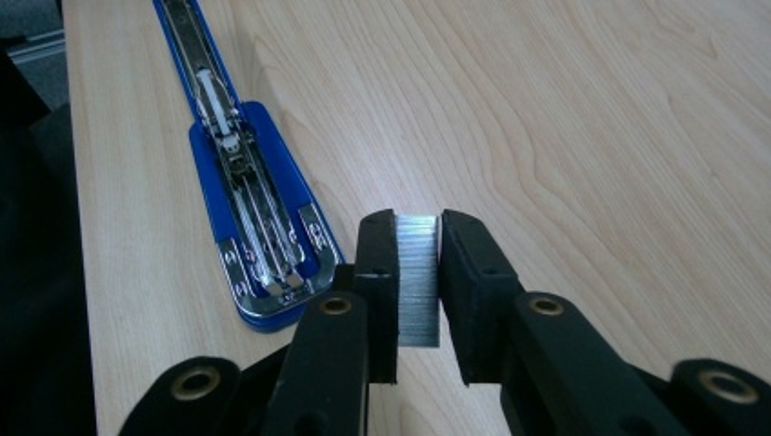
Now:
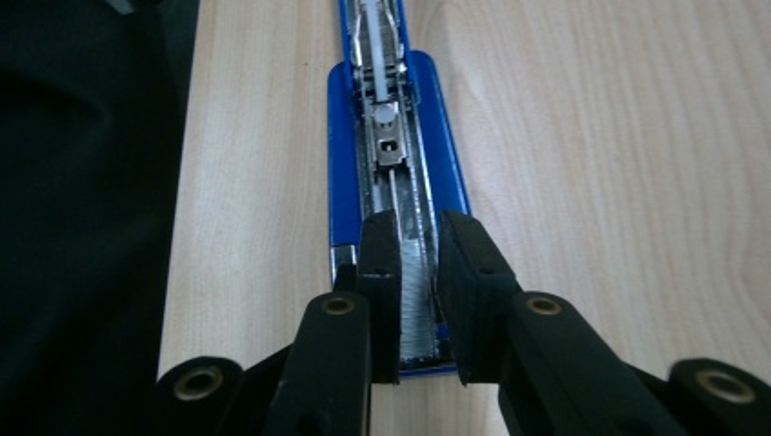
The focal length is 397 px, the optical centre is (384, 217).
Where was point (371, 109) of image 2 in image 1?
[219, 141]
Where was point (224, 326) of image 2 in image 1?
[146, 334]
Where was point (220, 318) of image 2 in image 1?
[141, 330]
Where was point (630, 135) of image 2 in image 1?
[407, 121]
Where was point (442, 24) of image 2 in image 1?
[267, 81]
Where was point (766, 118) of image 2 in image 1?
[482, 92]
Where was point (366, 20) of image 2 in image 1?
[203, 87]
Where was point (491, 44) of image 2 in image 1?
[304, 87]
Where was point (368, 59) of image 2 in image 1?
[211, 111]
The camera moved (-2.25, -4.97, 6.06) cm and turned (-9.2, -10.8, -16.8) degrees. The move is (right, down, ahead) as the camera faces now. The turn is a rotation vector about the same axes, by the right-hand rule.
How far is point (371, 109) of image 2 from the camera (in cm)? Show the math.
In image 1: (219, 141)
Lens distortion: small
Corrected for the turn = (219, 141) rotated by (9.2, 10.8, 16.8) degrees = (332, 44)
Shift in y = 44 - 109 = -65 px
Pixels from centre = 44 - 217 = -173 px
Depth = (focal length · move down - pixels from centre · move ahead) / shift = (397 · (-4.97) - (-173) · 6.06) / (-65) = (-1973.09 - (-1048.38)) / (-65) = -924.71 / (-65) = 14.2 cm
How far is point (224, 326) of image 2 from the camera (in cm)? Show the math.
In image 1: (146, 334)
Lens distortion: small
Corrected for the turn = (146, 334) rotated by (9.2, 10.8, 16.8) degrees = (229, 206)
Shift in y = 206 - 326 = -120 px
Pixels from centre = 206 - 217 = -11 px
Depth = (focal length · move down - pixels from centre · move ahead) / shift = (397 · (-4.97) - (-11) · 6.06) / (-120) = (-1973.09 - (-66.66)) / (-120) = -1906.43 / (-120) = 15.9 cm
